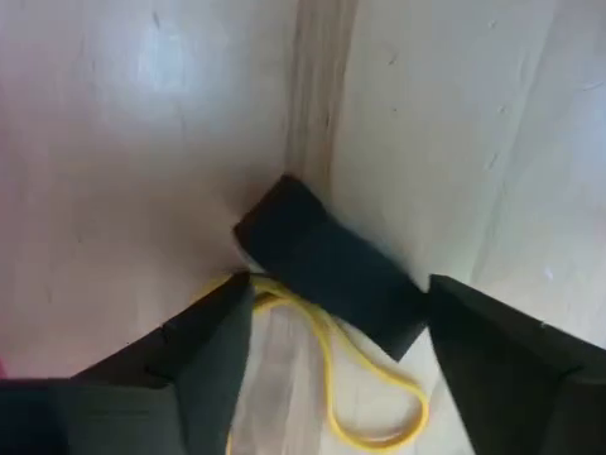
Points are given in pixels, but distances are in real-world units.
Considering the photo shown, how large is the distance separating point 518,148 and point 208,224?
78 mm

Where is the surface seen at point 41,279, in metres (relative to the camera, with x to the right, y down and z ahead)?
(-0.064, 0.013, 0.101)

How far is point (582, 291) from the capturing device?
0.385 ft

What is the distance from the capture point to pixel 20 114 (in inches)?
3.42

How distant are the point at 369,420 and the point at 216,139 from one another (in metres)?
0.098

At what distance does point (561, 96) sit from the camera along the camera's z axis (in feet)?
0.313

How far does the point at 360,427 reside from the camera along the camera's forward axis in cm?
13.1

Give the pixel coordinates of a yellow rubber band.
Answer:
(341, 367)

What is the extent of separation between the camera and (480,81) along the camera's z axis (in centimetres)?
9.2

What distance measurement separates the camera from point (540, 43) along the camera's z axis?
0.090 m

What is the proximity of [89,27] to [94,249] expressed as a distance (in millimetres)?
49

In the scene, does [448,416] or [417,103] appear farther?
[448,416]

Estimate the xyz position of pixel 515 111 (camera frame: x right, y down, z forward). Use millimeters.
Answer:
(50, -27, 96)

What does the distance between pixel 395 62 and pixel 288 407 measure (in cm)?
10.0

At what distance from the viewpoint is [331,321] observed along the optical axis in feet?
0.363

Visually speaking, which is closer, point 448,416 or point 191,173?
point 191,173

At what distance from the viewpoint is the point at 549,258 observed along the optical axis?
112mm
